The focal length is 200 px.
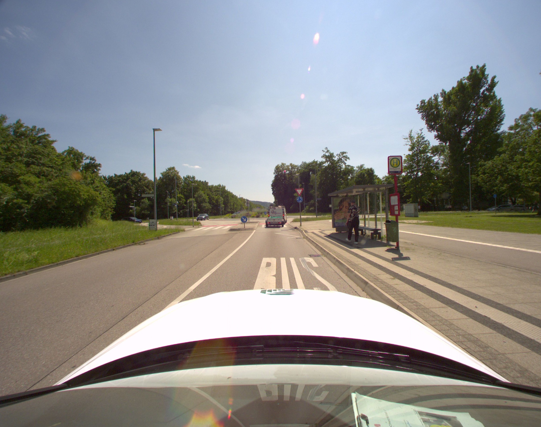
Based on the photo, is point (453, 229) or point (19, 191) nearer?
point (453, 229)

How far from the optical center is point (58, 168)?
20679mm

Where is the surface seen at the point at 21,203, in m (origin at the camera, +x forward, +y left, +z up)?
(14.79, 18.44, 0.65)

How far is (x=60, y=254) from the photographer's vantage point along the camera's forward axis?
25.7 ft

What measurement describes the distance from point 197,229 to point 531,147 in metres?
31.2

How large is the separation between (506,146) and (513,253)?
98.4 feet

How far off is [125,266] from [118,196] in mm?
72368

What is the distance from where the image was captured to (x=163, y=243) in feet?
40.3

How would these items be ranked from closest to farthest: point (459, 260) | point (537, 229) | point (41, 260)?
point (459, 260)
point (41, 260)
point (537, 229)

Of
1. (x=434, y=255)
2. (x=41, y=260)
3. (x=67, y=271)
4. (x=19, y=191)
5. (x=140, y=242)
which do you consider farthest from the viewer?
(x=19, y=191)

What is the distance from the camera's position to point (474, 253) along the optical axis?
5489 millimetres

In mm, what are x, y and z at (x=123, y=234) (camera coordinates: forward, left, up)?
(12135, 9055, -1337)

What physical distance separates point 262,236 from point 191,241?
14.0 feet

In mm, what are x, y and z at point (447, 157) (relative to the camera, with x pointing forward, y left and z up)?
(56890, -48737, 15312)

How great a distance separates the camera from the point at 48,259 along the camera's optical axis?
7.22 metres

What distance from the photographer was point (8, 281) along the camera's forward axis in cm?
537

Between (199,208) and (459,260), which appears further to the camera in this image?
(199,208)

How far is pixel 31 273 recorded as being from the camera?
6152mm

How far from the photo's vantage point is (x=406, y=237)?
9016mm

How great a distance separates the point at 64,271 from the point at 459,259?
1111 cm

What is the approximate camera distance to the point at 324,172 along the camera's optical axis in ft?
198

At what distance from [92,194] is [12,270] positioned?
17.5 m

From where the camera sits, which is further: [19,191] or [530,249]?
[19,191]
